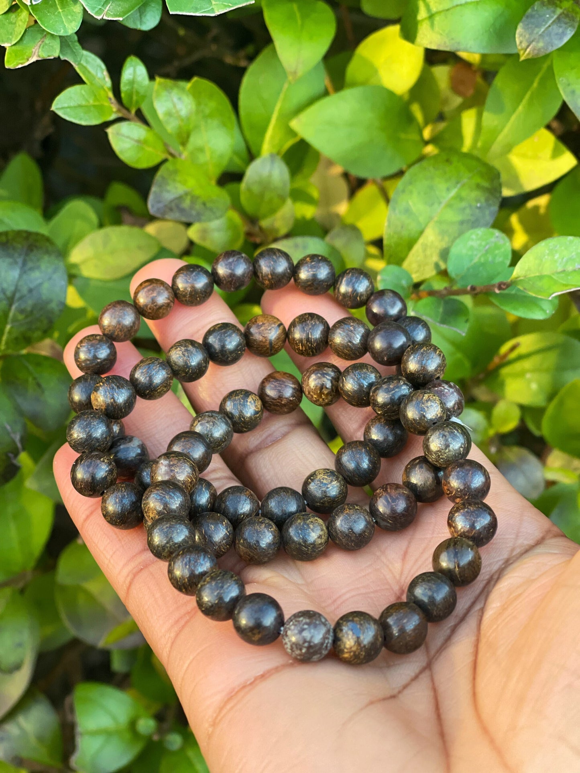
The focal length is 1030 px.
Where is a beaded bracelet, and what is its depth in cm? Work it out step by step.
Location: (323, 492)
Edge pixels: (85, 337), (478, 572)
Size in pixels = sqrt((478 - 85)^2 + (572 - 337)^2) = 458 px
True size ≈ 8.1 cm
Distance from the camera = focal length * true size / size in pixels = 1030 * 8.1 / 458 = 18.2 cm
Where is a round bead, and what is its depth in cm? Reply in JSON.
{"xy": [307, 636], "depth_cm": 15.9}
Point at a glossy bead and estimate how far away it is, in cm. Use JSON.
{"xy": [357, 638], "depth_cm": 16.1}
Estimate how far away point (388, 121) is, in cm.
19.6
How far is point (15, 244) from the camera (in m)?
0.186
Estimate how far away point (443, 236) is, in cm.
18.9
